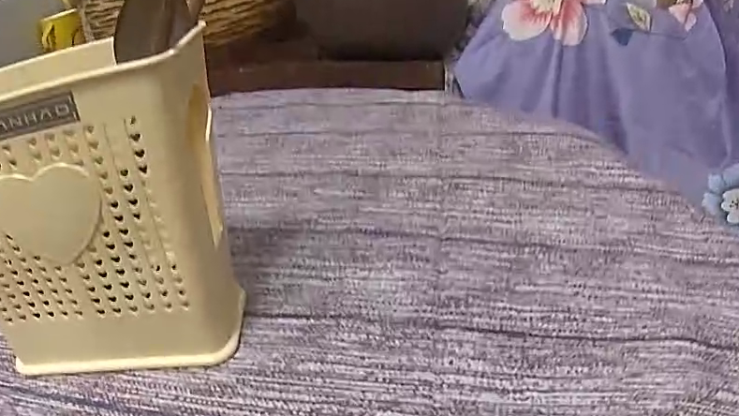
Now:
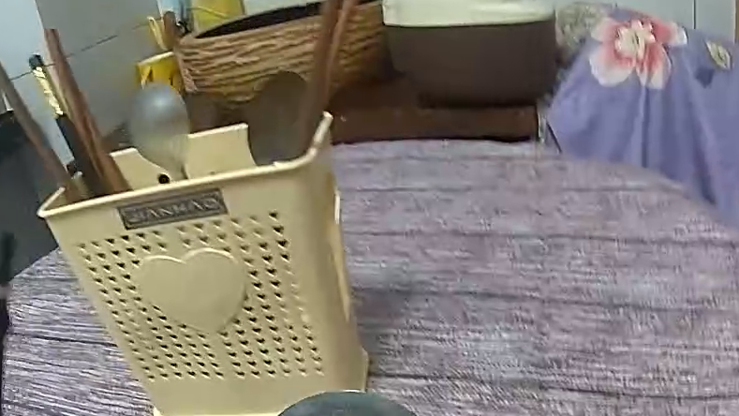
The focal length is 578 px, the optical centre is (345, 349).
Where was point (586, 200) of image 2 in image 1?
[492, 144]
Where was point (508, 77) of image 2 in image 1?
[414, 30]
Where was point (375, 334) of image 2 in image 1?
[254, 273]
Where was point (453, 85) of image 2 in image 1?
[357, 36]
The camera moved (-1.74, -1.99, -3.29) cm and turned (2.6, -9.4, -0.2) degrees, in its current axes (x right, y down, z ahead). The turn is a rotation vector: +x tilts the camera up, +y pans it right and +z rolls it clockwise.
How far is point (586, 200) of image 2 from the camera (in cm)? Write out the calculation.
Same point in image 1: (492, 144)
Lens distortion: too large to triangulate
Estimated depth ≈ 46.4 cm
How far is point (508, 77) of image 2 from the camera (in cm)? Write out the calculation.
Same point in image 1: (414, 30)
Lens distortion: too large to triangulate
Estimated depth ≈ 68.2 cm
